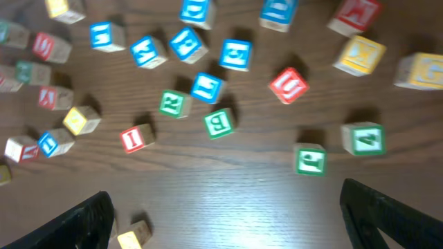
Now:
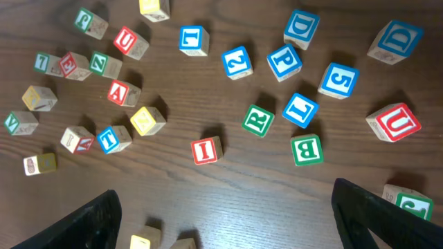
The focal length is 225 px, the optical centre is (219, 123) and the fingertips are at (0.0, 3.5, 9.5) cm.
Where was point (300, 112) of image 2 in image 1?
[206, 90]
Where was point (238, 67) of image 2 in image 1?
[147, 56]
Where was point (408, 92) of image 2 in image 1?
[301, 55]
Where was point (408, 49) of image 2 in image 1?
[290, 16]
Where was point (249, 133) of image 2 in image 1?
[168, 116]
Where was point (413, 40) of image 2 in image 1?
[292, 7]
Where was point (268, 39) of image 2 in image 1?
[175, 25]
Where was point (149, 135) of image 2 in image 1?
[86, 133]
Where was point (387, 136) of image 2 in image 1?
[283, 99]
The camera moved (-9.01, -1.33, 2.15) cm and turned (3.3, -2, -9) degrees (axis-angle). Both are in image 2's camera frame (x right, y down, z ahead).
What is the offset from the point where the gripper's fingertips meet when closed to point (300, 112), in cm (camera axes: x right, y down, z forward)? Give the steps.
Match in image 1: (206, 90)
Lens distortion: small
With the camera's turn undone = (206, 90) rotated by (-3.3, 2, 9) degrees = (218, 102)
Shift in x = 218 − 300 = -82 px
Pixels from centre = 218 − 219 = -1 px
Depth = (focal length × move right − pixels from centre × move ahead) ÷ shift = (225 × (-9.01) − (-1) × 2.15) ÷ (-82) = (-2027.25 − (-2.15)) ÷ (-82) = -2025.1 ÷ (-82) = 24.7 cm
Right of the camera = (x − centre x) × depth ÷ focal length = (300 − 219) × 24.7 ÷ 225 = 8.9 cm
Down from the camera = (y − centre y) × depth ÷ focal length = (112 − 123) × 24.7 ÷ 225 = -1.2 cm
From the fingertips = (right, down, depth) − fingertips = (8.9, -1.2, 24.7) − (0.0, 3.5, 9.5) = (8.9, -4.7, 15.2) cm
If I closed now, would that point be between the fingertips? no
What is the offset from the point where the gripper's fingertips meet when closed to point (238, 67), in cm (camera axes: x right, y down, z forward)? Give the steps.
Match in image 1: (147, 56)
Lens distortion: small
With the camera's turn undone = (147, 56) rotated by (-3.3, 2, 9) degrees = (167, 61)
Shift in x = 167 − 238 = -71 px
Pixels from centre = 167 − 219 = -52 px
Depth = (focal length × move right − pixels from centre × move ahead) ÷ shift = (225 × (-9.01) − (-52) × 2.15) ÷ (-71) = (-2027.25 − (-111.8)) ÷ (-71) = -1915.45 ÷ (-71) = 27.0 cm
Right of the camera = (x − centre x) × depth ÷ focal length = (238 − 219) × 27.0 ÷ 225 = 2.3 cm
Down from the camera = (y − centre y) × depth ÷ focal length = (67 − 123) × 27.0 ÷ 225 = -6.7 cm
From the fingertips = (right, down, depth) − fingertips = (2.3, -6.7, 27.0) − (0.0, 3.5, 9.5) = (2.3, -10.2, 17.5) cm
If I closed now, would that point be between the fingertips? no
